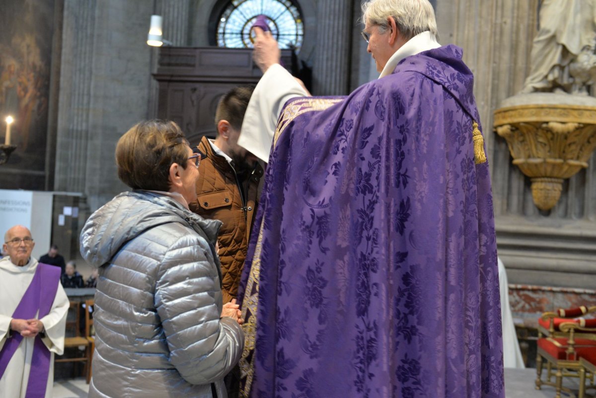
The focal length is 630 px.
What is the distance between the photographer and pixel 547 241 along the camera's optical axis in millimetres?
5297

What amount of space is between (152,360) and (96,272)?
935 centimetres

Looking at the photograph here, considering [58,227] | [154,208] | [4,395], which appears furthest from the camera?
[58,227]

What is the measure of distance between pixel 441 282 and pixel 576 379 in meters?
4.21

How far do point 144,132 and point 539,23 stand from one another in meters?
4.59

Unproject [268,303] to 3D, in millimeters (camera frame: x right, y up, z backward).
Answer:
(-88, -313, -1886)

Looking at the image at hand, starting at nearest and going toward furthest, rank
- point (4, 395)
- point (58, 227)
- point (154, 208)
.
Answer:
point (154, 208)
point (4, 395)
point (58, 227)

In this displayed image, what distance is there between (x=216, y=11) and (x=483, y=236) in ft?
50.5

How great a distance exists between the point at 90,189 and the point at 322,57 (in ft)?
20.9

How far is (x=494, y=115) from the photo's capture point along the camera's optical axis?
5.32 metres

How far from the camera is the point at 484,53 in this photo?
5.40 m

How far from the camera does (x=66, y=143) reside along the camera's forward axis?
603 inches

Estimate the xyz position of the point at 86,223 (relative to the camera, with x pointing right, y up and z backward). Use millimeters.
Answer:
(-581, -68, -1729)

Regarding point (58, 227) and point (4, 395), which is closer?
point (4, 395)

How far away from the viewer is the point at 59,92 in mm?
15555

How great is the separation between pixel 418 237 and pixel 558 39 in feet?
13.1

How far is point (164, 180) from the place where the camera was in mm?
1716

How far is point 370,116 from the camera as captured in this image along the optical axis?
1.76 metres

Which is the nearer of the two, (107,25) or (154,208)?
(154,208)

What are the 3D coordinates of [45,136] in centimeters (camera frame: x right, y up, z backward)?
(-615, 151, -1538)

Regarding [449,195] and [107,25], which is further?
[107,25]

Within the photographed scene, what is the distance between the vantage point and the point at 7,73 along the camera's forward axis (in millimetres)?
14148

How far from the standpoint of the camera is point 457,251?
1734 millimetres
